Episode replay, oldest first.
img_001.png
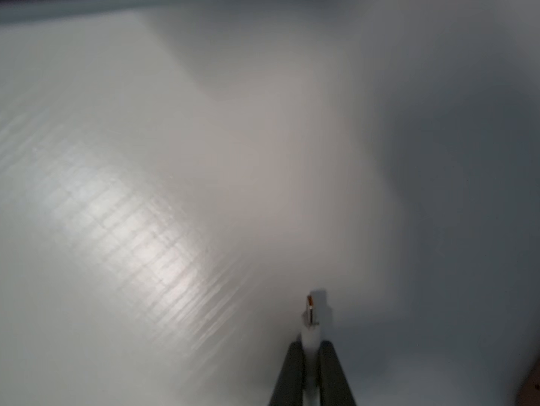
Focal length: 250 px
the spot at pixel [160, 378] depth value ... 9.4 centimetres
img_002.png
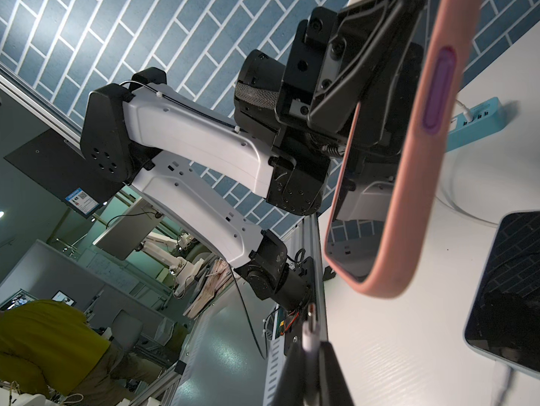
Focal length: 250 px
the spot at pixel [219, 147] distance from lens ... 31.5 centimetres
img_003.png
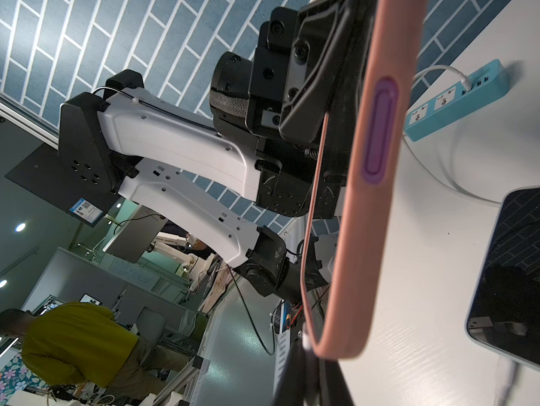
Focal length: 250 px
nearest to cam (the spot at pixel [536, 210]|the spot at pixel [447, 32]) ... the spot at pixel [536, 210]
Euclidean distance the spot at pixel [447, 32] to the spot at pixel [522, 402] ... 59.2 centimetres
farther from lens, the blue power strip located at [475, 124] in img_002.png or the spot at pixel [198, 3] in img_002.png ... the spot at pixel [198, 3] in img_002.png
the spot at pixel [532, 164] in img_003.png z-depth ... 23.7 centimetres
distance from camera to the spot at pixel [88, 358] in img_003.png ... 190.9 centimetres
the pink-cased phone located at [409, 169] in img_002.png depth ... 6.1 centimetres
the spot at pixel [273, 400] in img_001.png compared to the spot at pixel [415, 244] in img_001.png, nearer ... the spot at pixel [273, 400] in img_001.png
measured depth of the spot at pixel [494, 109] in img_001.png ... 8.6 centimetres
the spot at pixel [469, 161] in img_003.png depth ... 31.1 centimetres
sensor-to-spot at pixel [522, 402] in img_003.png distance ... 15.7 centimetres
